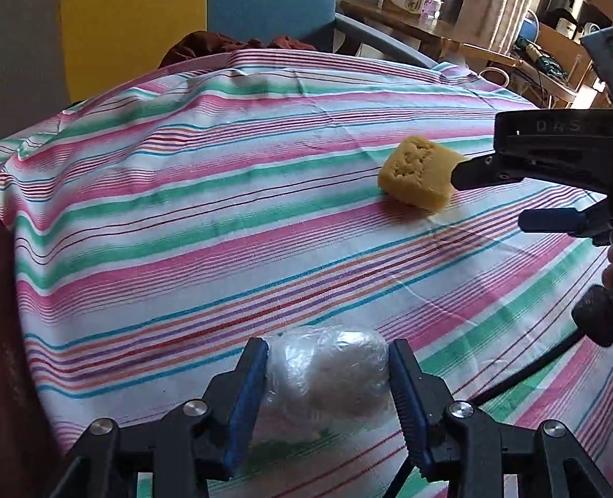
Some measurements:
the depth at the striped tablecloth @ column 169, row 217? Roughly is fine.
~20 cm.
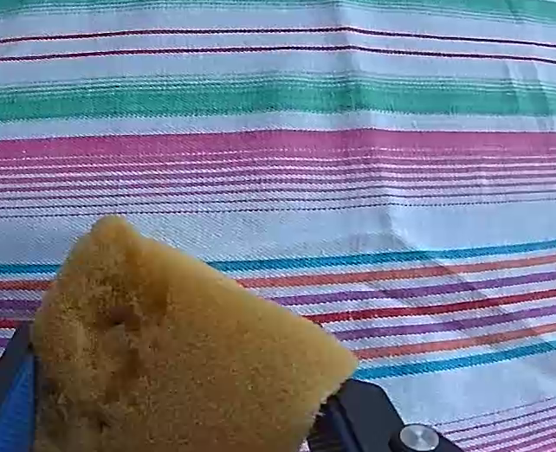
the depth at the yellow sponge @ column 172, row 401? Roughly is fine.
~9 cm.
